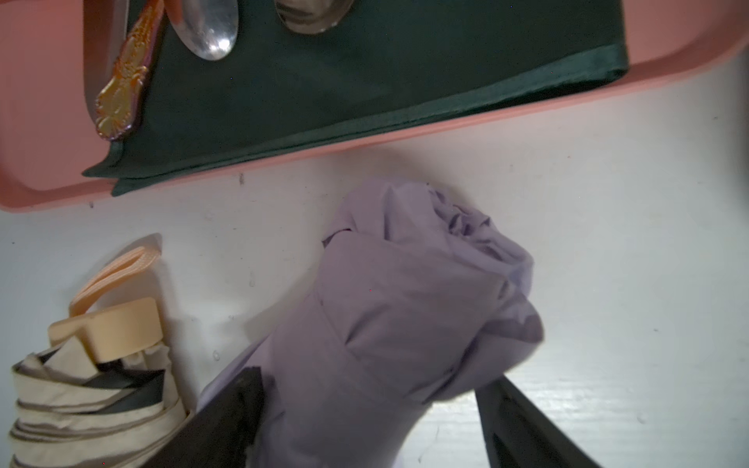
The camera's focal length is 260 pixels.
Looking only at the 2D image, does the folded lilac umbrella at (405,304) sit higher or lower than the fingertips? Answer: higher
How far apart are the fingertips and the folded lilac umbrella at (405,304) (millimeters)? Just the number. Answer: 40
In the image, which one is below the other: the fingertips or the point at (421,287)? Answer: the fingertips
